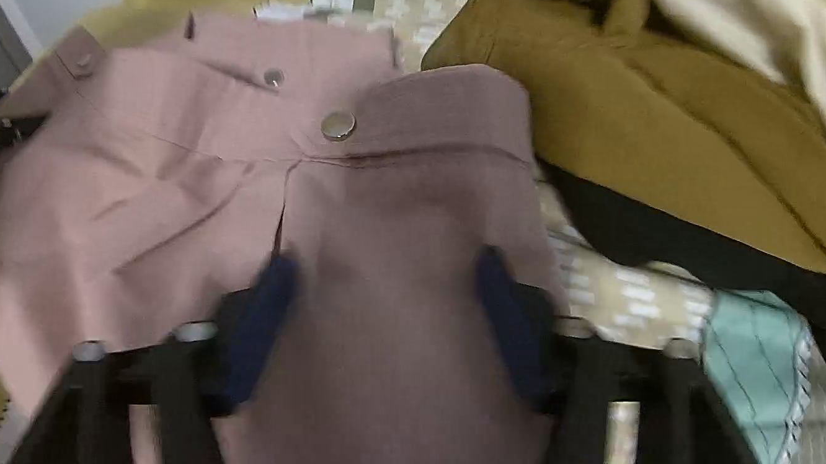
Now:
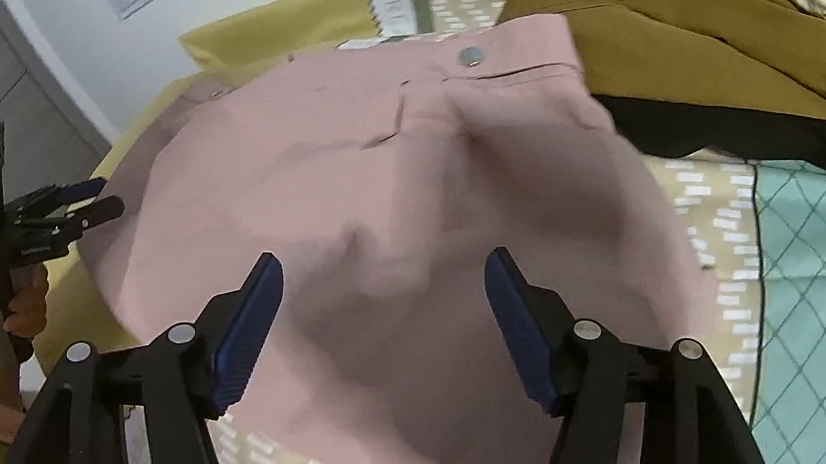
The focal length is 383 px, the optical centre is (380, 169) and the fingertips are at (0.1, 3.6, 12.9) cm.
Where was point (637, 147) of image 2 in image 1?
[587, 243]
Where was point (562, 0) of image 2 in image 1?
[539, 25]
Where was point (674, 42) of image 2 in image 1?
[672, 128]
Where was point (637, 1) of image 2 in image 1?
[637, 55]
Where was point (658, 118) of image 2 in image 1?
[625, 218]
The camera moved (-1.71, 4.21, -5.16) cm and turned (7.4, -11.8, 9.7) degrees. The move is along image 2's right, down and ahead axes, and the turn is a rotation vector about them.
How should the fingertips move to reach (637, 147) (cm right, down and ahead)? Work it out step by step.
Same point in image 1: (587, 243)
Lens distortion: large, but it has little effect on this depth
Corrected for the turn = (587, 243) rotated by (-7.4, 11.8, -9.7) degrees = (729, 261)
Disparity in y = 261 - 147 = 114 px
Pixels from centre = 261 - 169 = 92 px
Depth = (focal length * move down - pixels from centre * move ahead) / disparity = (383 * 4.21 - 92 * (-5.16)) / 114 = (1612.43 - (-474.72)) / 114 = 2087.15 / 114 = 18.3 cm
Right of the camera ~ 14.7 cm
Down from the camera ~ -1.3 cm
Offset = (right, down, depth) - fingertips = (14.7, -1.3, 18.3) - (0.1, 3.6, 12.9) = (14.6, -4.9, 5.4) cm
Between the fingers? no
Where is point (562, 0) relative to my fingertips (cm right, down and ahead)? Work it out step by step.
Same point in image 1: (539, 25)
Lens distortion: too large to triangulate
Estimated depth ~ 19.2 cm
Right of the camera ~ 10.8 cm
Down from the camera ~ -10.0 cm
Offset = (right, down, depth) - fingertips = (10.8, -10.0, 19.2) - (0.1, 3.6, 12.9) = (10.7, -13.6, 6.3) cm
Between the fingers? no
